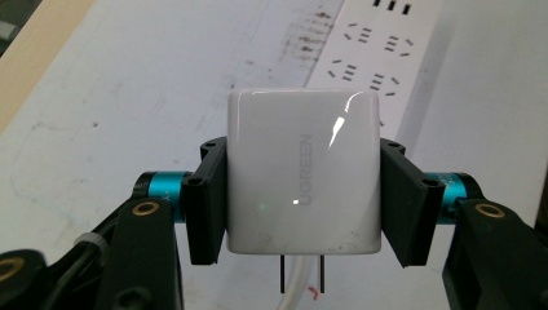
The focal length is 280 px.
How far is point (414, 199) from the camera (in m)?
0.075
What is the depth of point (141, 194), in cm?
8.3
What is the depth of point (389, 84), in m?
0.244
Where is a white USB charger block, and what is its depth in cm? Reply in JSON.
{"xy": [303, 149], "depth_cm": 9.3}
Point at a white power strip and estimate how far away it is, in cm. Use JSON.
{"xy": [374, 52], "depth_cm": 25.4}
